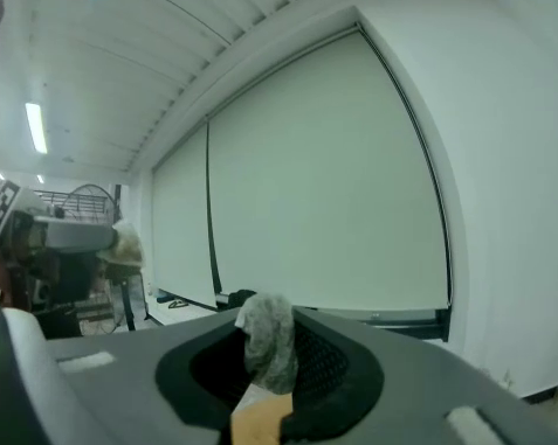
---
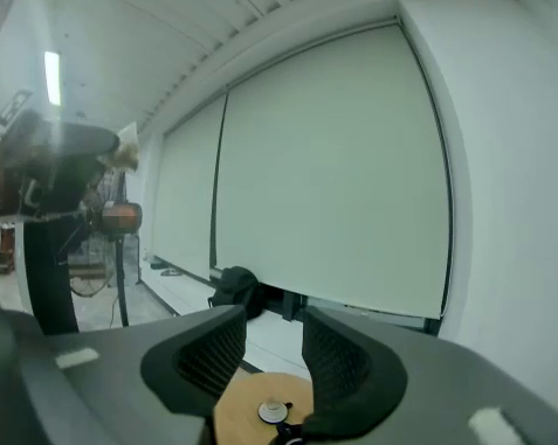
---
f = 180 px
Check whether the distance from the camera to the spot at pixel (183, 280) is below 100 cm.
No
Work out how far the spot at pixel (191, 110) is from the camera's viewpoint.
Roughly 207.2 cm.
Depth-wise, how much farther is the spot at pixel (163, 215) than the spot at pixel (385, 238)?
Around 151.1 cm deeper.
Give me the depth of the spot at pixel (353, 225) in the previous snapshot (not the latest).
Its depth is about 93.2 cm.
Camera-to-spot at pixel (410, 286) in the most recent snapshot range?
The spot at pixel (410, 286) in the most recent snapshot sits about 74.4 cm away.
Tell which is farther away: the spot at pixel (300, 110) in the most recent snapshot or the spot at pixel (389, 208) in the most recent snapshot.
I'd go with the spot at pixel (300, 110) in the most recent snapshot.
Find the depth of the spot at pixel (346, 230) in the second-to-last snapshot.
Roughly 95.4 cm.
